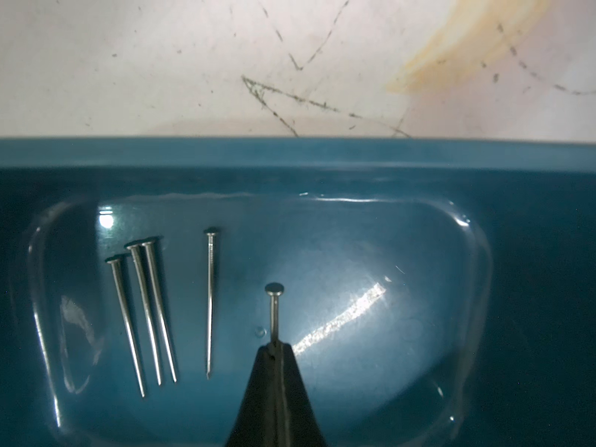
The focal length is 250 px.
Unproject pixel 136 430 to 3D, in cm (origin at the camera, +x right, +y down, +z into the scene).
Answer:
(-8.7, 10.4, 12.8)

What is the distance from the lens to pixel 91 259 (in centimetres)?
10.7

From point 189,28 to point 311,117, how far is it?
0.202 ft

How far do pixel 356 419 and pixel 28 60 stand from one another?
224 mm

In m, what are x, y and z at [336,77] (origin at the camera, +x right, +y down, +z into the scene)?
(0.016, -0.060, 0.110)

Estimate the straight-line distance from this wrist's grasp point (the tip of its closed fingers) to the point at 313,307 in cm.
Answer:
3.6

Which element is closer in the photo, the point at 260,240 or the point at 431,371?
the point at 260,240

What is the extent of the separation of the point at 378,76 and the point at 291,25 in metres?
0.04

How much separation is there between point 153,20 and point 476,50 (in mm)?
138

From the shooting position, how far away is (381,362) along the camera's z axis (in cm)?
13.8

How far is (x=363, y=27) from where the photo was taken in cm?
10.8

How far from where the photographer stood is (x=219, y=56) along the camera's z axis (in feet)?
0.34

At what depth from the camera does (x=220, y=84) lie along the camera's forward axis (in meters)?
0.10

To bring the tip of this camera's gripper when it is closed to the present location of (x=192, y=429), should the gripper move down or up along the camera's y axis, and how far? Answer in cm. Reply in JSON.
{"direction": "down", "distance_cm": 5.5}

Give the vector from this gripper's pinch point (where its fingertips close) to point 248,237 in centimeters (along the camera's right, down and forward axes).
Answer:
(-1.4, -4.3, 1.9)

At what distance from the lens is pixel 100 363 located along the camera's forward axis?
0.12m

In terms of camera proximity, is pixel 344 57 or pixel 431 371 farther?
pixel 431 371

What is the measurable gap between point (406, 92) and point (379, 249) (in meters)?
0.07

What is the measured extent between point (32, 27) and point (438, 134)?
0.18m

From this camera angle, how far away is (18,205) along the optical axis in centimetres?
8.9

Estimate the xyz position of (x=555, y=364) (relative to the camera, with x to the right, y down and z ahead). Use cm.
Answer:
(9.9, 5.1, 10.7)

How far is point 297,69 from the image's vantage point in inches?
4.23

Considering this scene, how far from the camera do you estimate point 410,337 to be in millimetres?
137

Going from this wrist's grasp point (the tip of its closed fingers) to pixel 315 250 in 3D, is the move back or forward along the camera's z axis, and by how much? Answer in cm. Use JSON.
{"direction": "forward", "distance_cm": 2.5}

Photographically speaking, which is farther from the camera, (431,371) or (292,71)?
(431,371)
